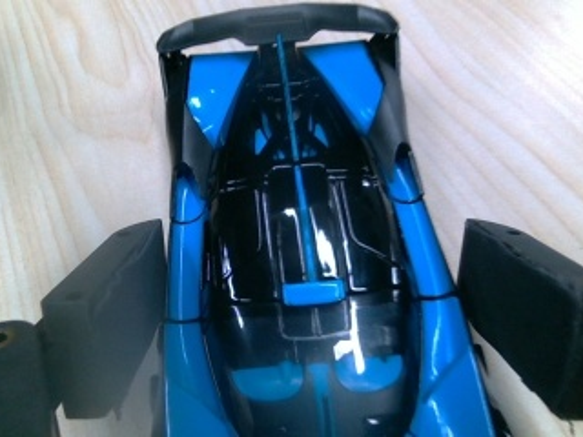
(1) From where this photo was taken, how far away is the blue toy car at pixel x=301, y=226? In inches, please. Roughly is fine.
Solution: 3 inches
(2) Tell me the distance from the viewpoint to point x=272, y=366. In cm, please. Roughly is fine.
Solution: 7 centimeters
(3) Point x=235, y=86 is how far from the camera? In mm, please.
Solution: 96 millimeters
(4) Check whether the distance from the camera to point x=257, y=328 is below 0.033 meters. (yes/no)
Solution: no
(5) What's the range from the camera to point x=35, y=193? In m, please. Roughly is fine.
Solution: 0.12 meters
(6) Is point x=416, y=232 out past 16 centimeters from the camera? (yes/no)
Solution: no
